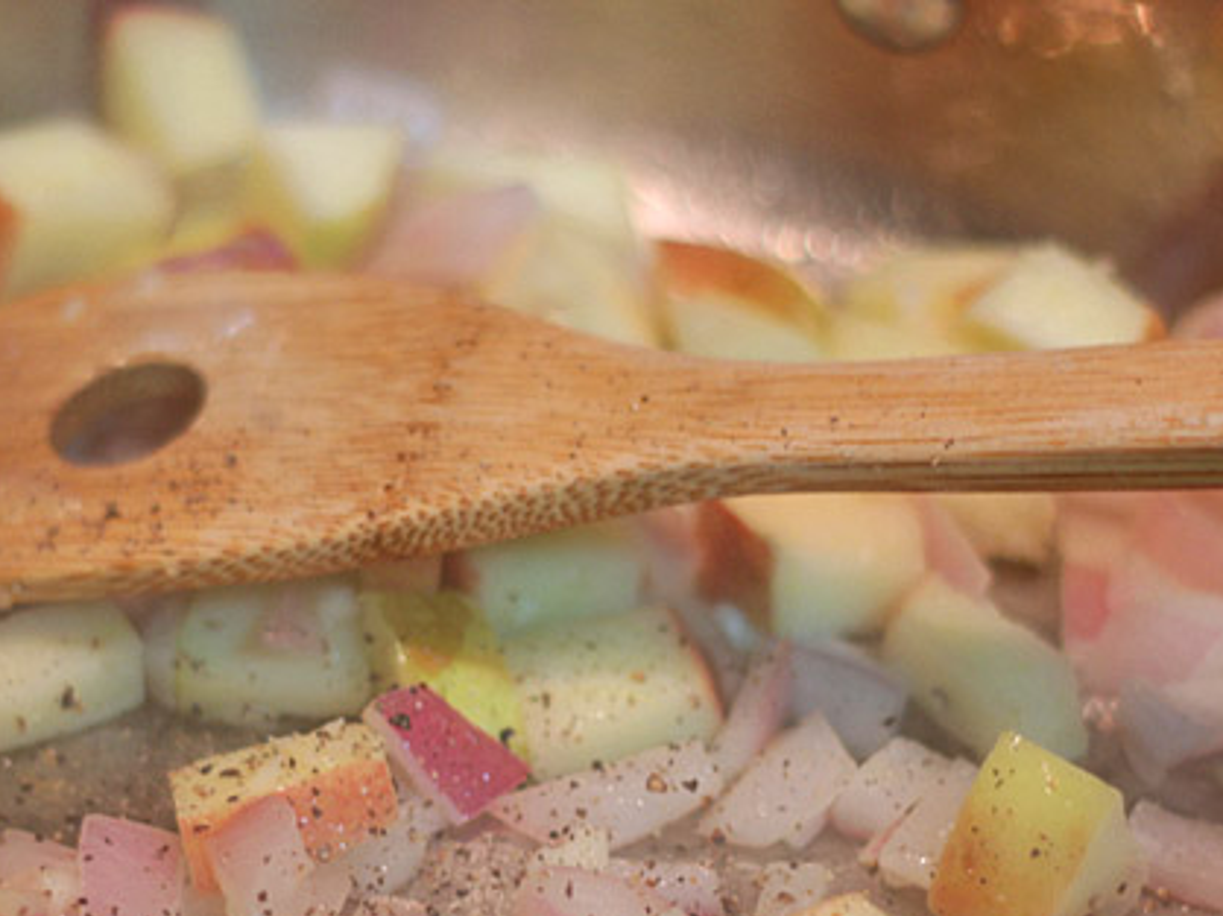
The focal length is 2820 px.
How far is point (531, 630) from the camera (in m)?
0.27
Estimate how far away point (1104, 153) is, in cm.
29.9
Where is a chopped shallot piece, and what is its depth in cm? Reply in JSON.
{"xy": [615, 797], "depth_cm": 25.8}
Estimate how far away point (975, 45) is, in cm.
29.7
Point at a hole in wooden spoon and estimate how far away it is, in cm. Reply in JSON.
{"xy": [127, 414], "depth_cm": 28.5}
